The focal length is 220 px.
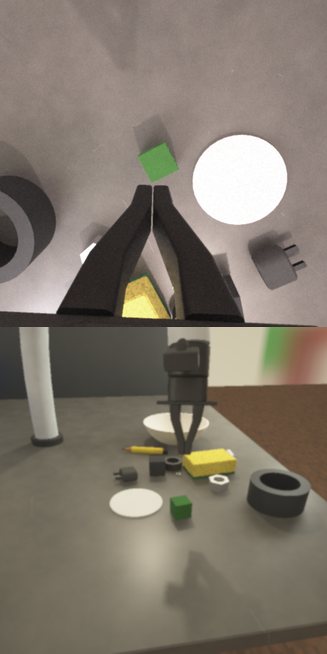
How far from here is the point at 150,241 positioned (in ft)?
0.901

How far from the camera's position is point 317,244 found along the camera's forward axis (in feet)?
0.904

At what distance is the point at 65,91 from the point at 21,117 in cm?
6.1

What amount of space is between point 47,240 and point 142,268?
0.396ft

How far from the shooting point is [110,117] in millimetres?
250

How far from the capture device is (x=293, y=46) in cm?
24.1

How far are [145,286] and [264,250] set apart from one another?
14.3cm

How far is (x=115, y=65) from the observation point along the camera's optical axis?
24.2cm

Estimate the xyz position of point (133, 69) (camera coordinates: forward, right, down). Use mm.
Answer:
(243, -34, -102)

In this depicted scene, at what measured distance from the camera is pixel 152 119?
251 millimetres

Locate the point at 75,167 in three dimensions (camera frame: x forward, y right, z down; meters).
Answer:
(0.259, -0.105, 0.004)

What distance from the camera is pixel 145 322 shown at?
0.065 meters

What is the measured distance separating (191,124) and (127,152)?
7.9 centimetres

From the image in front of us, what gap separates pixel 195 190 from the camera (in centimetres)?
26.0

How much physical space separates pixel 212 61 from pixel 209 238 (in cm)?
20.1

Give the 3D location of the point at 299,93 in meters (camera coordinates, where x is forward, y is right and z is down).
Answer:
(0.248, 0.143, -0.074)

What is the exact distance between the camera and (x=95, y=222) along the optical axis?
27.0 centimetres
